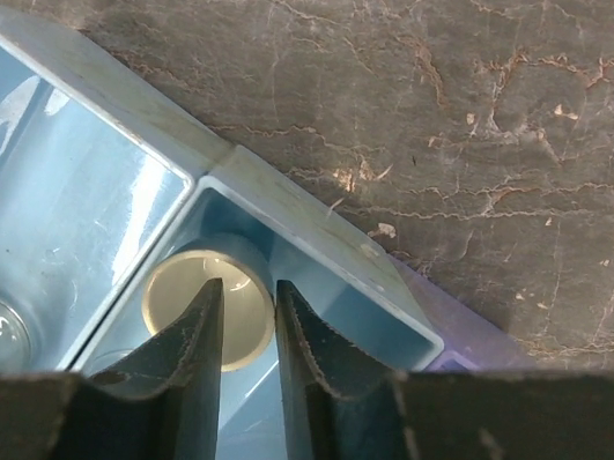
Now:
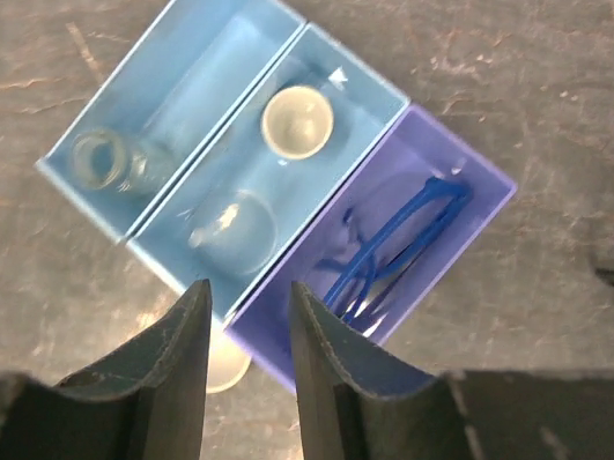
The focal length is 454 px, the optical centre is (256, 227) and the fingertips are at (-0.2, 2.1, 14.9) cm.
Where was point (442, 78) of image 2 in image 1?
[484, 150]
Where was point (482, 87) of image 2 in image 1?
[556, 166]
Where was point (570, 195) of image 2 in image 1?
out of view
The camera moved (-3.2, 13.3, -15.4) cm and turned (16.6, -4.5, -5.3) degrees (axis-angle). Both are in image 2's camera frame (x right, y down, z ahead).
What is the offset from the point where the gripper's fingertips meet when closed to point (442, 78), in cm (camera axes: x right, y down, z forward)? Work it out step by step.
In image 1: (484, 150)
Lens distortion: small
Corrected for the turn = (484, 150) rotated by (-16.6, 4.5, 5.3) degrees = (531, 306)
Shift in y = 306 − 78 = 228 px
Pixels from centre = 306 − 227 = 79 px
Depth = (focal length × move down − pixels from centre × move ahead) ÷ shift = (454 × 13.3 − 79 × (-15.4)) ÷ 228 = (6038.2 − (-1216.6)) ÷ 228 = 7254.8 ÷ 228 = 31.8 cm
Right of the camera ≈ 13.1 cm
Down from the camera ≈ -10.6 cm
From the fingertips = (right, down, depth) − fingertips = (13.1, -10.6, 31.8) − (-0.2, 2.1, 14.9) = (13.3, -12.7, 16.9) cm
Is that point where the fingertips would close? no
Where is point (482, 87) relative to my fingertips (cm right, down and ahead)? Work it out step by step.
In image 1: (556, 166)
Lens distortion: small
Corrected for the turn = (556, 166) rotated by (-16.6, 4.5, 5.3) degrees = (613, 331)
Shift in y = 331 − 87 = 244 px
Pixels from centre = 331 − 227 = 104 px
Depth = (focal length × move down − pixels from centre × move ahead) ÷ shift = (454 × 13.3 − 104 × (-15.4)) ÷ 244 = (6038.2 − (-1601.6)) ÷ 244 = 7639.8 ÷ 244 = 31.3 cm
Right of the camera ≈ 15.8 cm
Down from the camera ≈ -9.8 cm
From the fingertips = (right, down, depth) − fingertips = (15.8, -9.8, 31.3) − (-0.2, 2.1, 14.9) = (16.0, -11.9, 16.4) cm
Is that point where the fingertips would close? no
